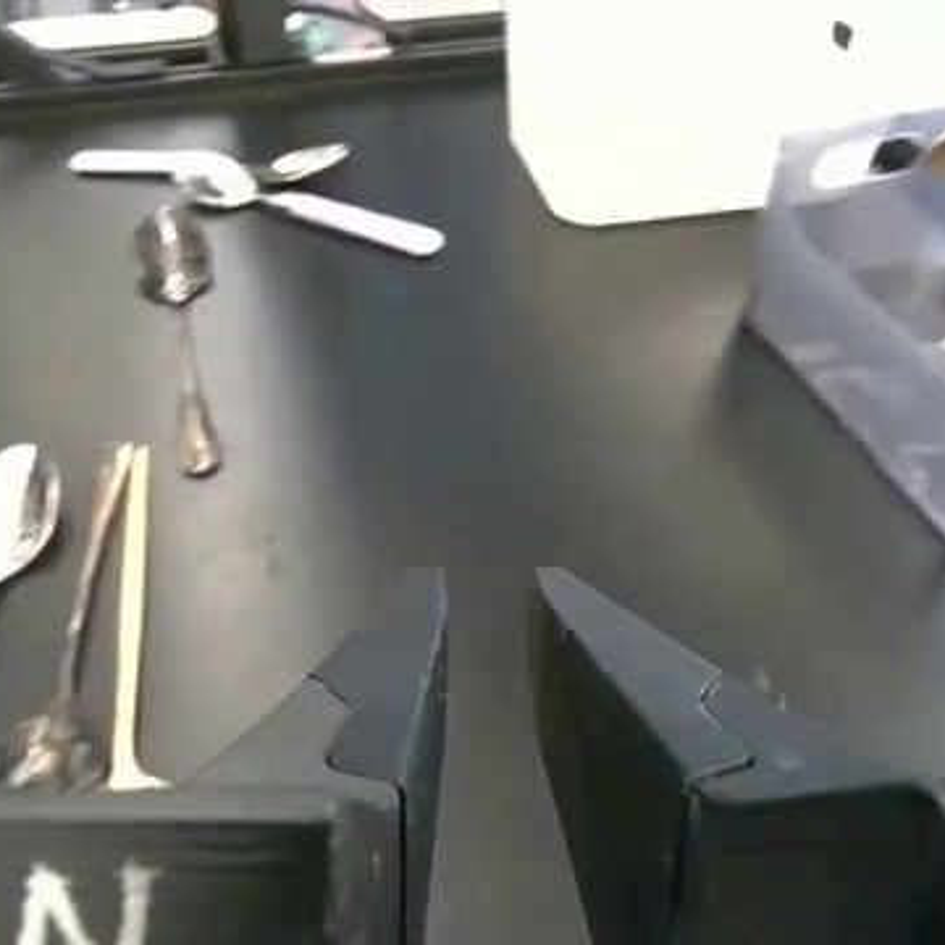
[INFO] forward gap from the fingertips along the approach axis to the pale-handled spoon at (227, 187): 39.8 cm
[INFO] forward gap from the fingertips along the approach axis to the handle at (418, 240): 35.9 cm
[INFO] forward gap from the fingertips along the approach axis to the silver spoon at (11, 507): 18.8 cm
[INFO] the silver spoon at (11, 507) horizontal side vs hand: Left
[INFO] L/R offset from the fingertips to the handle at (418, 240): Left 1.4 cm
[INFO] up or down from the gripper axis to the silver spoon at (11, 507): Down
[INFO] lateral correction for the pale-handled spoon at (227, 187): Left
